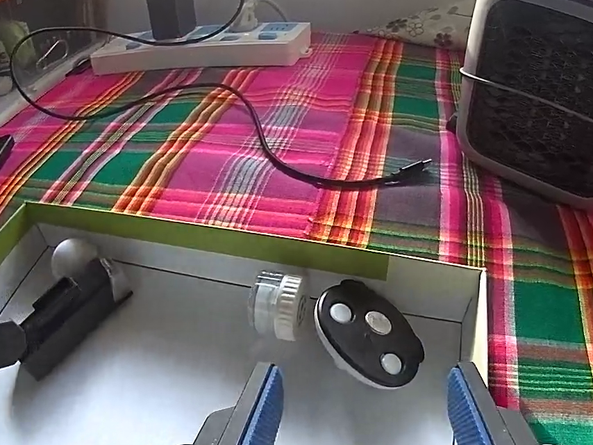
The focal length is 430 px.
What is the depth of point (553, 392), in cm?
16.0
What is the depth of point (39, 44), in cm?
39.9
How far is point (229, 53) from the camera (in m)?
0.37
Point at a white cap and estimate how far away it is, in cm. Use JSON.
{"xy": [278, 304], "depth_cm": 15.5}
